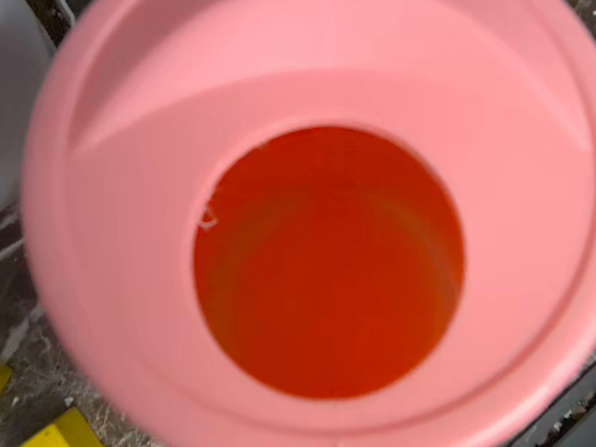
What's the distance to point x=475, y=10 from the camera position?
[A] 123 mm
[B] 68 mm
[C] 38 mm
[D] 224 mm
B
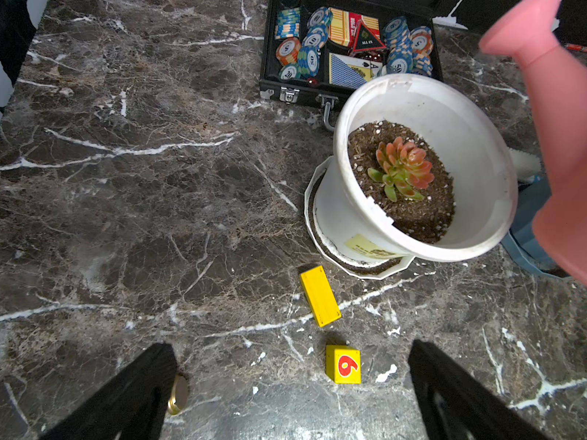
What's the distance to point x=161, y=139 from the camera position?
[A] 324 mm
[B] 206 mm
A
